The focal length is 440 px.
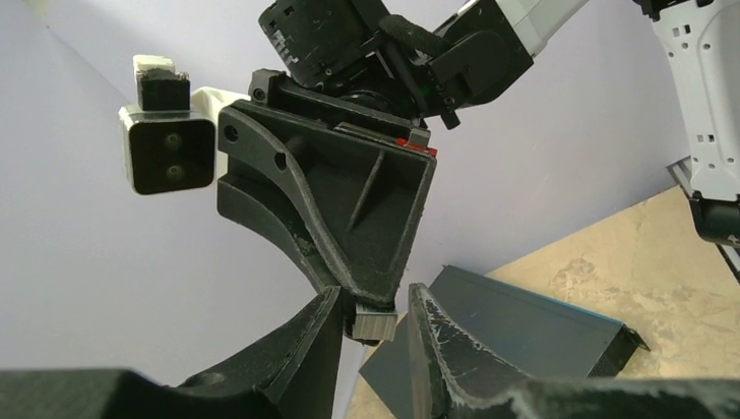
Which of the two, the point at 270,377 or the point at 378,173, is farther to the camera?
the point at 378,173

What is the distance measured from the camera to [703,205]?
43.0 centimetres

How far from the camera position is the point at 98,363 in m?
0.647

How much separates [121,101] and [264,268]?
16.98 inches

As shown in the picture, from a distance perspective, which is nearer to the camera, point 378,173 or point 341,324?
point 341,324

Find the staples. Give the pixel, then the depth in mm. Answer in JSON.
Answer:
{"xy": [373, 324], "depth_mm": 140}

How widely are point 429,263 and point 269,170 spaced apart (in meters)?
0.786

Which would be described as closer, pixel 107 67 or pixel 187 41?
pixel 187 41

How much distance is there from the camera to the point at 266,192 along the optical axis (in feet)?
0.691

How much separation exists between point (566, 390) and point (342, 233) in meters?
0.134

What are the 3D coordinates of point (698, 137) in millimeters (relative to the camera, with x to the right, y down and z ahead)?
(321, -70, 404)

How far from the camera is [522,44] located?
0.954ft

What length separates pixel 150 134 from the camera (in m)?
0.223

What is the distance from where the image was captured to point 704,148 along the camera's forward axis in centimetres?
40.2

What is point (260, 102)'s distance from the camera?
0.703 ft

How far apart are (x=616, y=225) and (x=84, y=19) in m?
0.999

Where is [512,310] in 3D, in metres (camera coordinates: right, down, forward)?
(0.228, 0.161, 0.679)

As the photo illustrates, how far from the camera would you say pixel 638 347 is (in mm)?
526
